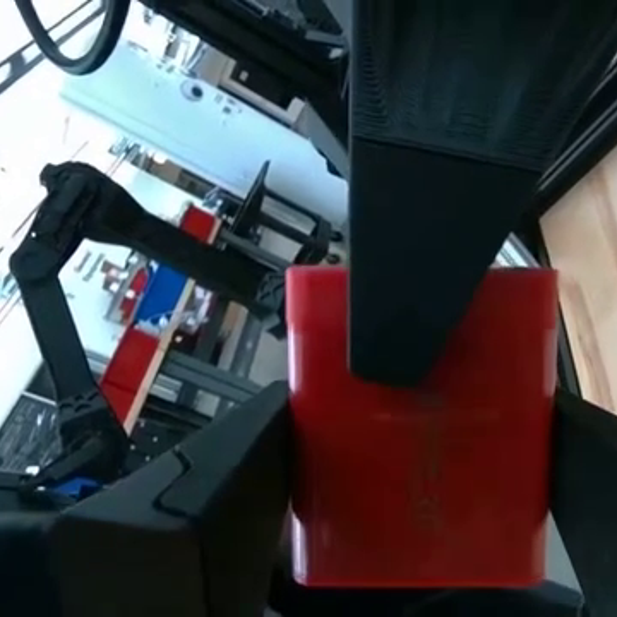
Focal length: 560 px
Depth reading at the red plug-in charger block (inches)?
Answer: 3.6
